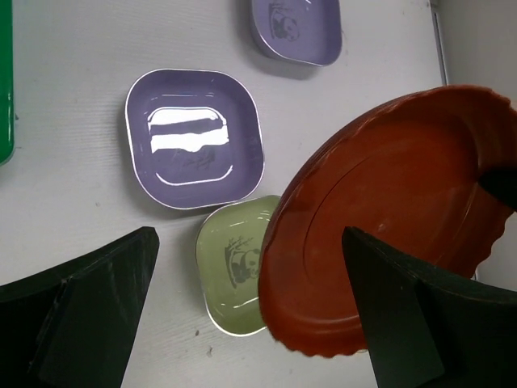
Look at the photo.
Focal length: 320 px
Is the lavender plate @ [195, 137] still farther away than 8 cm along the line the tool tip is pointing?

yes

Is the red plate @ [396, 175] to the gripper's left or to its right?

Right, I think.

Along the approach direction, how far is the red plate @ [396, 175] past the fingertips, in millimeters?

Looks like 37 mm.

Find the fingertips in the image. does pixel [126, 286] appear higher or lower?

In the image, pixel [126, 286] appears lower than the fingertips.

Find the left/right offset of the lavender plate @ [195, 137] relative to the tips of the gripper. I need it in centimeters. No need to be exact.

Approximately 7 cm to the left.

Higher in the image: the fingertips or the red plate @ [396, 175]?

In the image, the red plate @ [396, 175] appears higher than the fingertips.

